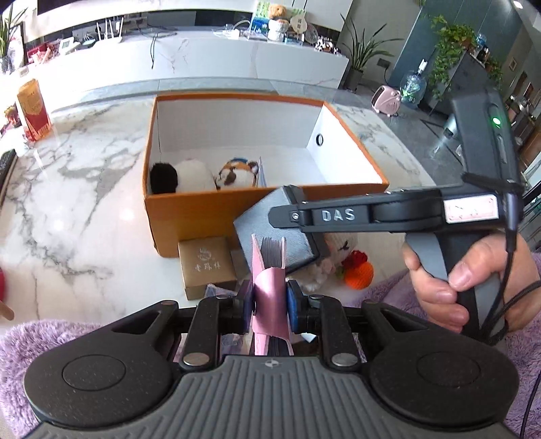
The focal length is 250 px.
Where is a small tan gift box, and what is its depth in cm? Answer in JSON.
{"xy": [206, 267], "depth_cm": 26.3}
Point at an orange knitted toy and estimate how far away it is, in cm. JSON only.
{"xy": [358, 274], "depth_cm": 32.2}
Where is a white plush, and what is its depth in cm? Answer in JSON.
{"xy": [342, 247], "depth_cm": 29.1}
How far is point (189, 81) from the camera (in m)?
1.432
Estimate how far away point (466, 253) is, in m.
0.119
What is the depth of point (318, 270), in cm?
25.5
